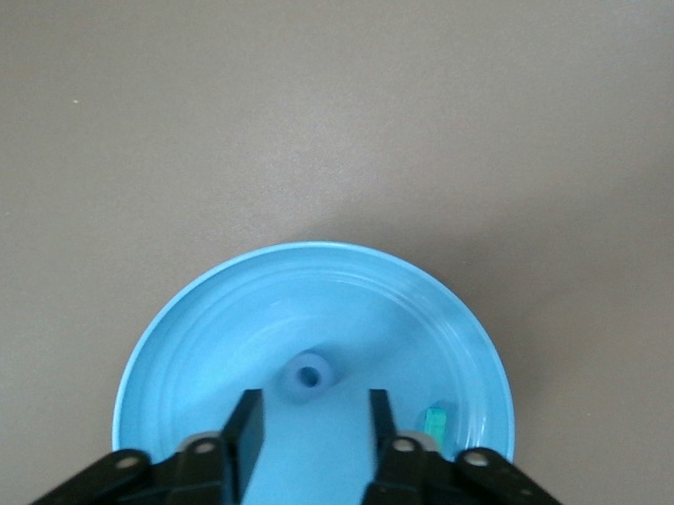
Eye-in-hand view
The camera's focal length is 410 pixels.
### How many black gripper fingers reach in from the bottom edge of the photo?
Two

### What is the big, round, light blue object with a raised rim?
A plate or shallow dish

### Find the depth of the spot at column 649, row 74. (in mm)
It's roughly 221 millimeters from the lens.

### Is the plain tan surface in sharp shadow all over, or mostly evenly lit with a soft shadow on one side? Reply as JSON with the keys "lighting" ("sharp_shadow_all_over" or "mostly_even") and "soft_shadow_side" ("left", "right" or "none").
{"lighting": "mostly_even", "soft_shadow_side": "right"}

### Where along the depth axis is the spot at column 434, row 41, counting from the camera, in mm?
Somewhere near 216 millimeters.

